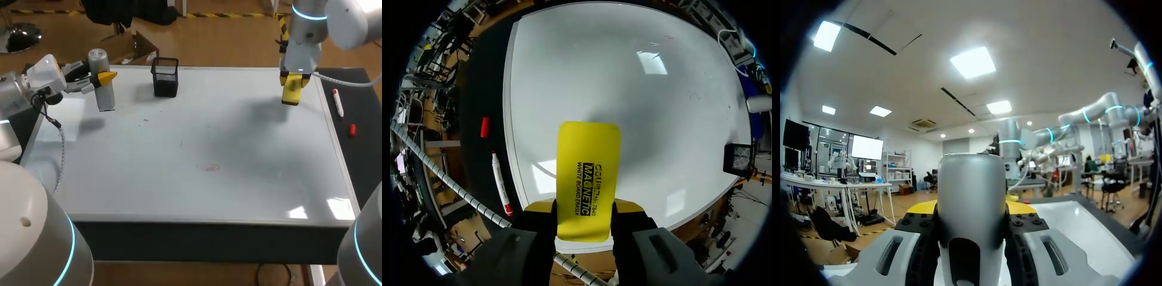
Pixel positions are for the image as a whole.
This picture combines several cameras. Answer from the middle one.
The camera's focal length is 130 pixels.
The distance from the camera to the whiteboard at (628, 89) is 170 mm.
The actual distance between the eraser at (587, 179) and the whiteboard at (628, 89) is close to 153 mm.
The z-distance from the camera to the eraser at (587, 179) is 87 mm.
